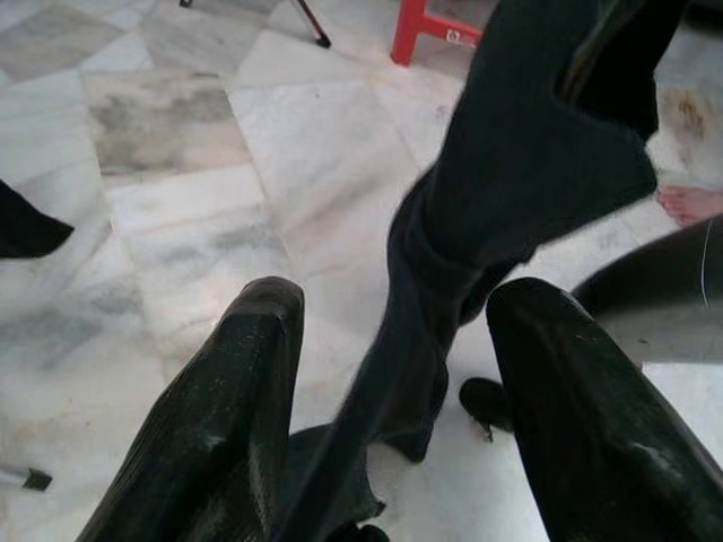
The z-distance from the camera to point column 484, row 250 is 122mm.
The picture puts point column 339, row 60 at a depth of 1116mm.
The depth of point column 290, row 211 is 915mm.
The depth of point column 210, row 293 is 833mm.
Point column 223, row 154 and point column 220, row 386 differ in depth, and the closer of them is point column 220, row 386.
